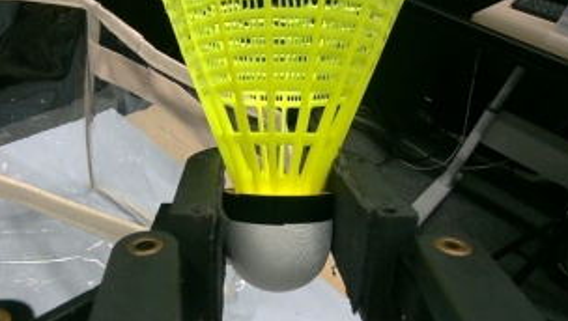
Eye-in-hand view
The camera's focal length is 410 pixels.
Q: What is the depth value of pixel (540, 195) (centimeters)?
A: 172.8 centimeters.
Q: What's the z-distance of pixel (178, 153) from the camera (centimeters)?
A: 50.0 centimeters.
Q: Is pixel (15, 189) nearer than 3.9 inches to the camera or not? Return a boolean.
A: False
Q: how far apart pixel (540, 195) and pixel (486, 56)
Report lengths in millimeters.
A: 628 millimeters.
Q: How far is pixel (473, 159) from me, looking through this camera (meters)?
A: 1.619 meters.
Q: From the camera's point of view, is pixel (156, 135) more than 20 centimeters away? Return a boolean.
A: True
